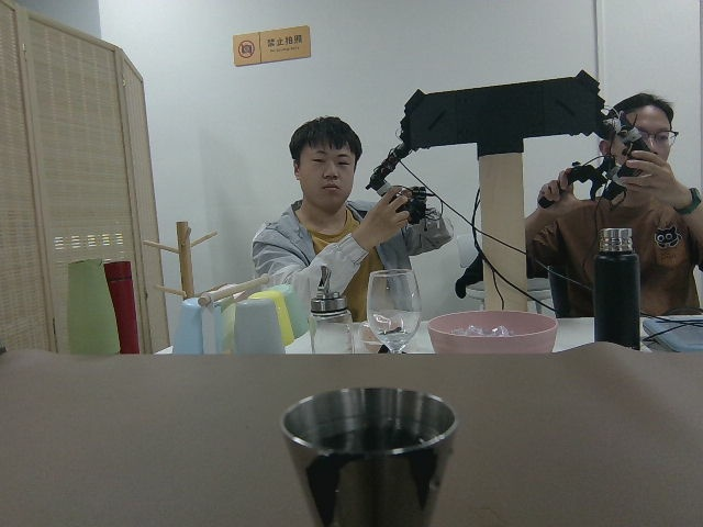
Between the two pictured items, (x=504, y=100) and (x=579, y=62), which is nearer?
(x=504, y=100)

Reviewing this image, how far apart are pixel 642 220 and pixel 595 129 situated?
497 millimetres

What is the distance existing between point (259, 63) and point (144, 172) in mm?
919

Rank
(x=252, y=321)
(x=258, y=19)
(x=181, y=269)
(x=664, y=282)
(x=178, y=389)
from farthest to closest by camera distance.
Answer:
1. (x=258, y=19)
2. (x=664, y=282)
3. (x=181, y=269)
4. (x=252, y=321)
5. (x=178, y=389)

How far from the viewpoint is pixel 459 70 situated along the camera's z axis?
2.451 metres

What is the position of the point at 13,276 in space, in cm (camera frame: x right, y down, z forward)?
(-90.9, 2.6, 136.9)

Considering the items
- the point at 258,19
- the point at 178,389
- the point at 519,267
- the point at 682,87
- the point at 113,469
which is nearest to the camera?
the point at 113,469

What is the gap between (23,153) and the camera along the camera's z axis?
1.432 metres

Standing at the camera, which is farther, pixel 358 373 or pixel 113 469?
pixel 358 373

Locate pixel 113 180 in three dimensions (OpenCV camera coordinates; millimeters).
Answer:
(-828, -298, 1775)

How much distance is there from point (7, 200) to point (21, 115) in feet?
0.847

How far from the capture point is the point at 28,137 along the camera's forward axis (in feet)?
4.752

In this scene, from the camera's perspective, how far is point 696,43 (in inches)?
88.28

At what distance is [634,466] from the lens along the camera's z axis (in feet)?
1.066

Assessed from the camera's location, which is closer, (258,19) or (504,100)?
(504,100)

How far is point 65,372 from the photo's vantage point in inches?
24.79

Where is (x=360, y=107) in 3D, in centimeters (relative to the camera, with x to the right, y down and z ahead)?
(4.4, -79.0, 253.0)

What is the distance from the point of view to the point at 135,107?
6.536 ft

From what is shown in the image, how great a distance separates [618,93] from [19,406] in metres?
2.559

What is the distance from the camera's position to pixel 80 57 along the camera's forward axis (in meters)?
1.663

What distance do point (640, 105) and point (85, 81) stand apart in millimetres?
1722

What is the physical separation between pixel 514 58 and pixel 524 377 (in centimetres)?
227.0

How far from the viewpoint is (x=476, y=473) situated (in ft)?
1.083
